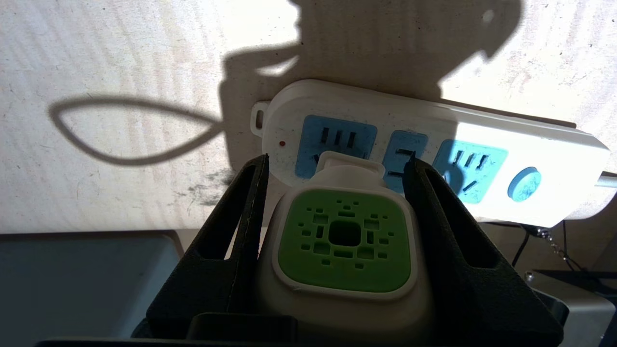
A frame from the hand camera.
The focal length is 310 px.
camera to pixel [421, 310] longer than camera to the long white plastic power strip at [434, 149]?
no
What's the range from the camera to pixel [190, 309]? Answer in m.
~0.065m
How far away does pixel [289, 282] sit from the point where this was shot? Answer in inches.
~3.0in
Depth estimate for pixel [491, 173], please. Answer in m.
~0.161m
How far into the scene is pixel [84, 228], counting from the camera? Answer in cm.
~22.6cm
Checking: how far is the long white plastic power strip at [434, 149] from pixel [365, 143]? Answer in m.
~0.034m
